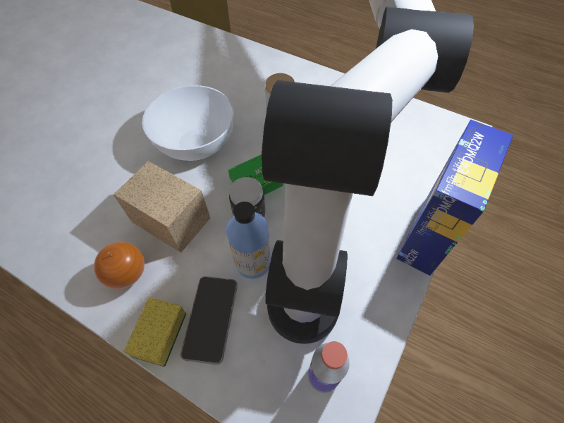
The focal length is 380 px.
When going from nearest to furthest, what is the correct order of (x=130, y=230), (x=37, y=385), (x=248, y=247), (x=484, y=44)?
(x=248, y=247) → (x=130, y=230) → (x=37, y=385) → (x=484, y=44)

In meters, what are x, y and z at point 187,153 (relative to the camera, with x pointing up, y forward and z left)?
(0.113, 0.732, 0.183)

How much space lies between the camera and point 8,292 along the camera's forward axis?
140.9 centimetres

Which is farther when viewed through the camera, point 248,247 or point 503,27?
point 503,27

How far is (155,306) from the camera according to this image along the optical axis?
600mm

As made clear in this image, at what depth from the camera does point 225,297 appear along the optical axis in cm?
64.0

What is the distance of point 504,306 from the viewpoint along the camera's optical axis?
1.365 m

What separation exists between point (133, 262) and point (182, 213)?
113 mm

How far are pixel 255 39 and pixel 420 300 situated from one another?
2.020 metres

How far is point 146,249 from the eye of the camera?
69.8cm

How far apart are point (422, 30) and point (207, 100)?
524 millimetres

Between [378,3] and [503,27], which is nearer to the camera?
[378,3]

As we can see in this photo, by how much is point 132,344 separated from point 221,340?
0.441 ft

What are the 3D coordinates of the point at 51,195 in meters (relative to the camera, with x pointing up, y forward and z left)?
(0.032, 0.766, 0.471)

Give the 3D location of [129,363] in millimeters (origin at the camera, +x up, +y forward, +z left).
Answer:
(-514, 1271, 516)

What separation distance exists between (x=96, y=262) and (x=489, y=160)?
0.620 meters

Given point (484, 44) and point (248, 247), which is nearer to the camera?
point (248, 247)

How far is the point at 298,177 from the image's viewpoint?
0.323 meters

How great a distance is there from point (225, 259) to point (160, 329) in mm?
167

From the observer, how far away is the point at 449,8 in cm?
240.2

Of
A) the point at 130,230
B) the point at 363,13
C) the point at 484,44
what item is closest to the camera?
the point at 130,230

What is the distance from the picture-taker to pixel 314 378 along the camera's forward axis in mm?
514

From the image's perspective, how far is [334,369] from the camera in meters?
0.458
